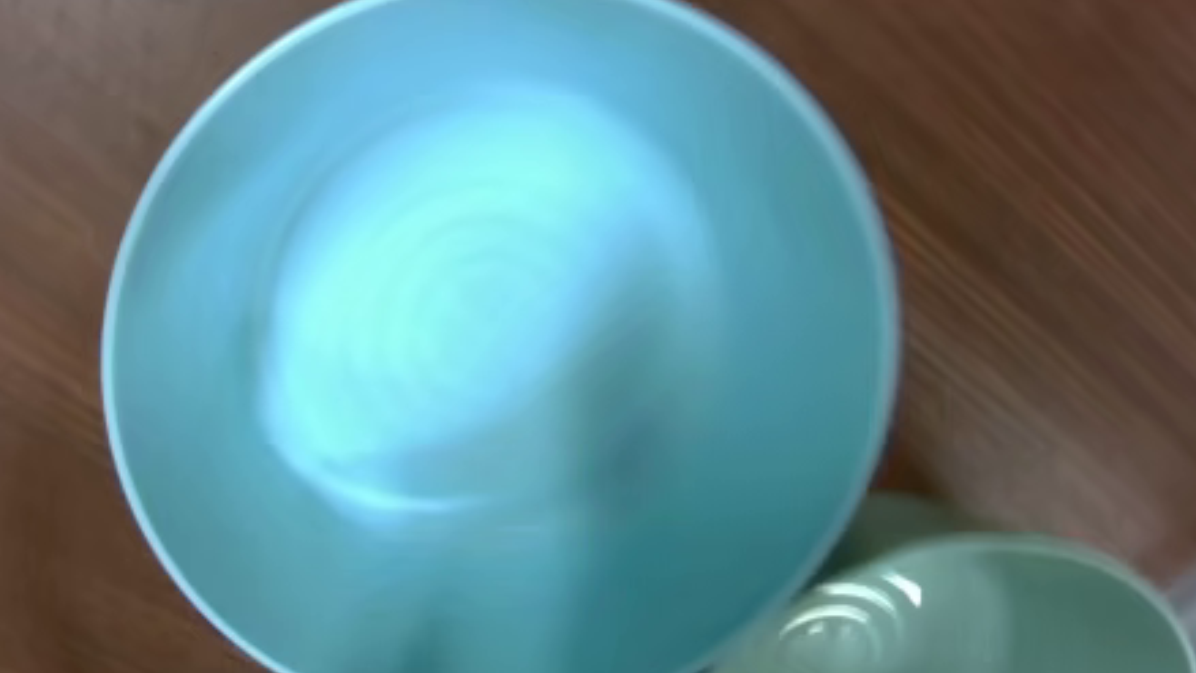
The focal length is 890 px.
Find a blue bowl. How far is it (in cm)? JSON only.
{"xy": [502, 347], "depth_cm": 17.8}
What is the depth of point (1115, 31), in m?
0.172
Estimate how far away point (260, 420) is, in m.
0.173
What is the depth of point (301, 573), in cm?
16.4
